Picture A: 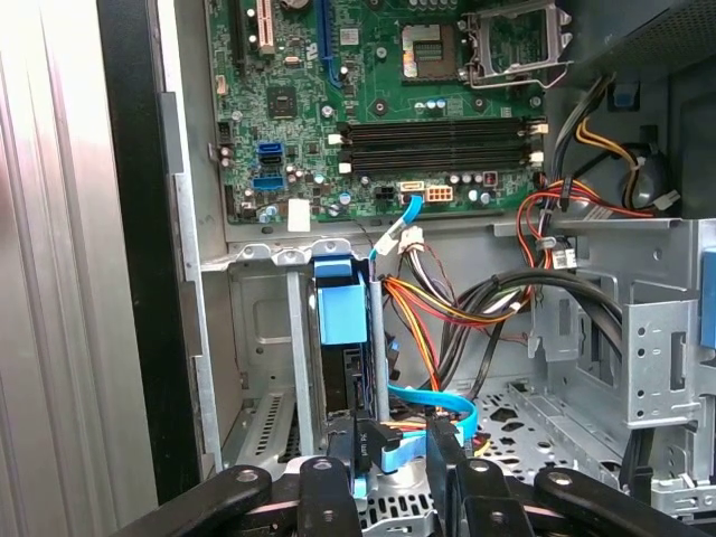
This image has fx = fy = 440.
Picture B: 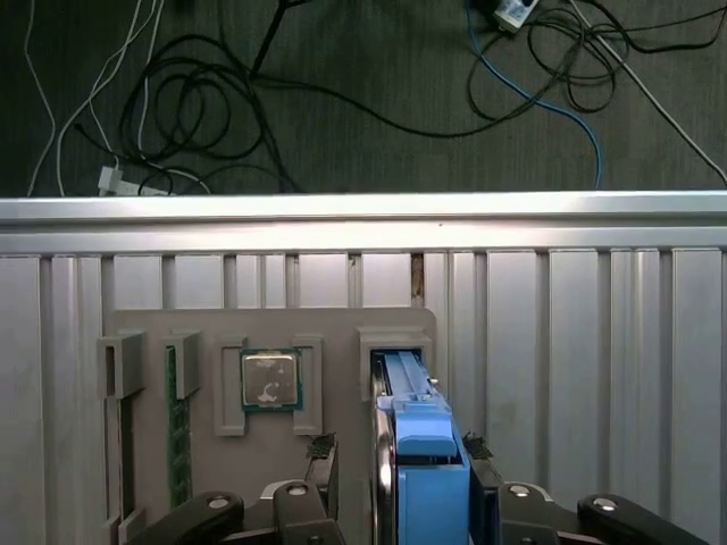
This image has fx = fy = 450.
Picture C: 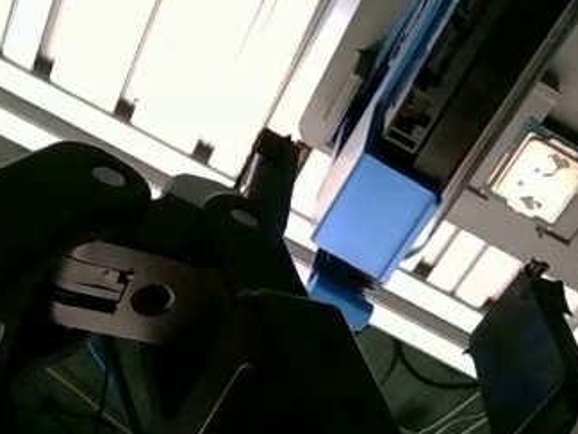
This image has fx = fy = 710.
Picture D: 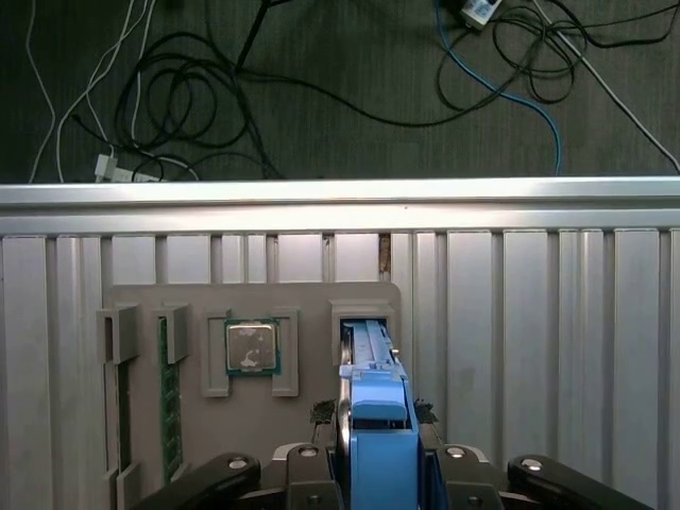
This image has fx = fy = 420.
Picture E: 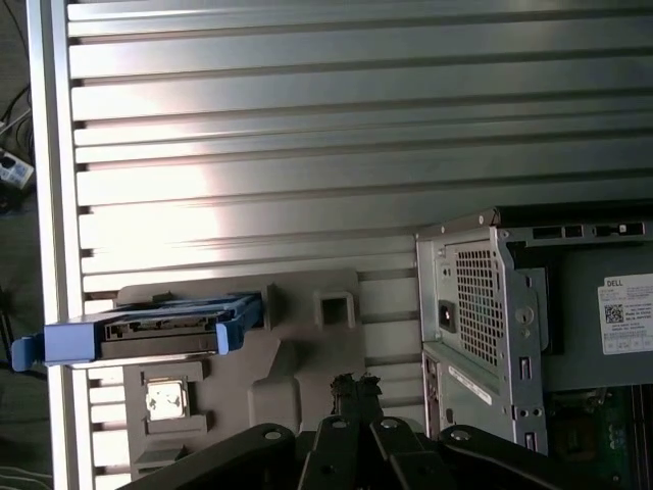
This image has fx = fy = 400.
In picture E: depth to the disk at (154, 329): 21.6 cm
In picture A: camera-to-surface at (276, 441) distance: 27.5 cm
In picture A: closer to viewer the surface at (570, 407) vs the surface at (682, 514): the surface at (682, 514)
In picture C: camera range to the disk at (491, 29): 14.7 cm
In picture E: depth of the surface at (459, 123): 38.1 cm
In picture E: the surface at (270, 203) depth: 37.4 cm
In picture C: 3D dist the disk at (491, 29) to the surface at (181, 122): 20.7 cm
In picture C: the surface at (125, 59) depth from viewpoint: 32.5 cm
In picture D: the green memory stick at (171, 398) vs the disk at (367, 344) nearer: the disk
